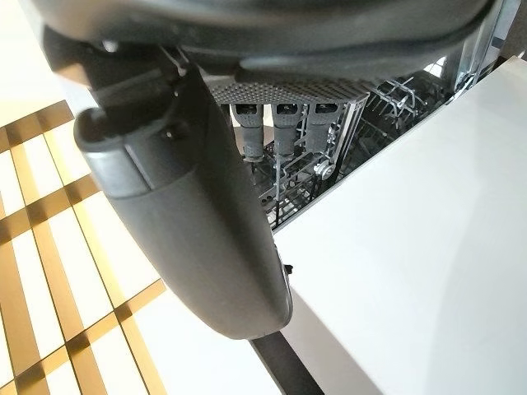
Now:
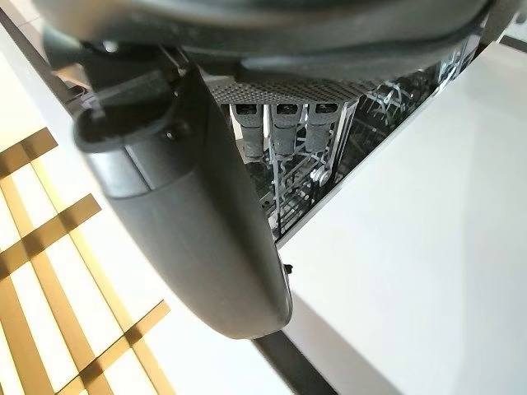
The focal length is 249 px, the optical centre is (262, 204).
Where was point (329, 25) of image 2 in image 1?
on the gripper
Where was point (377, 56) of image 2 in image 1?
on the gripper
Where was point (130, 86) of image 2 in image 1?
on the gripper
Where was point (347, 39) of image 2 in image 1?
on the gripper
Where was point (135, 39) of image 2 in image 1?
on the gripper
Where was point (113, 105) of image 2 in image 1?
on the gripper
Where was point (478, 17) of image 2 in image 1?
on the gripper
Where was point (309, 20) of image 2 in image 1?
on the gripper
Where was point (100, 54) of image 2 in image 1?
on the gripper
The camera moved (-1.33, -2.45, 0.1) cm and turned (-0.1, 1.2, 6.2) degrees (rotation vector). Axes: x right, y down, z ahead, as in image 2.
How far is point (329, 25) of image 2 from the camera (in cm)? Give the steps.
Same point in image 1: it moves with the camera, so can't triangulate
Depth by eye ≈ 5.1 cm
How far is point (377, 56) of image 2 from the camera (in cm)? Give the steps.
Same point in image 1: it moves with the camera, so can't triangulate
Depth by eye ≈ 6.0 cm
